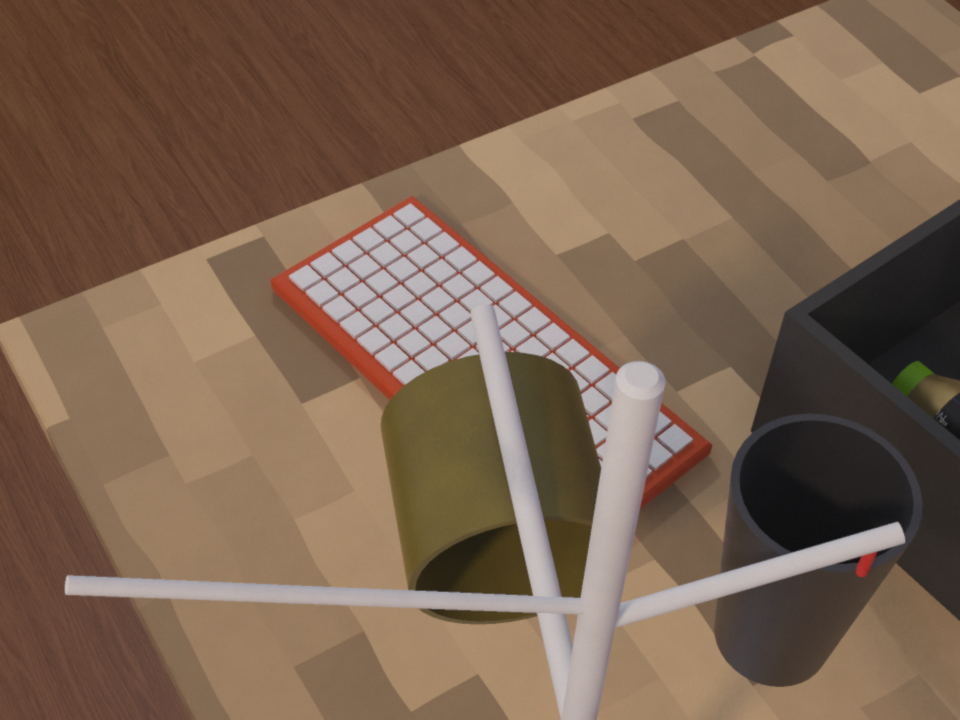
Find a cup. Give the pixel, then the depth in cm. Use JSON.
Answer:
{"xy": [801, 509], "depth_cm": 54.1}

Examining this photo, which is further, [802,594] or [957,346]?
[957,346]

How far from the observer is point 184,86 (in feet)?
6.809

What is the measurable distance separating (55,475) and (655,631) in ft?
3.237

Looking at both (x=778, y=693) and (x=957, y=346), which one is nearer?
(x=778, y=693)

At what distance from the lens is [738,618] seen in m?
0.526

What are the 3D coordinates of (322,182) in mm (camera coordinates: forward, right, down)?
(1957, -215, -243)

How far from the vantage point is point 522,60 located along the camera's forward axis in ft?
6.998

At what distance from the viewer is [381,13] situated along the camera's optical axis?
219.5 centimetres

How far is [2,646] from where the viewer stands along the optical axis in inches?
59.12

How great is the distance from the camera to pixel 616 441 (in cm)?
37.5

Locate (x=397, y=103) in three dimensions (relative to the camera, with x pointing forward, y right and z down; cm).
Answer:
(206.4, -11.9, -37.0)

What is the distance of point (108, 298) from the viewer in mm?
1006

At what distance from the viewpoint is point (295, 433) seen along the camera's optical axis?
36.84 inches

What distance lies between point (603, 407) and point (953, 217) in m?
0.253

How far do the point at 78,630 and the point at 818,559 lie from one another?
121.1 centimetres

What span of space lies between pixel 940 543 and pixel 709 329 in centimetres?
23.5
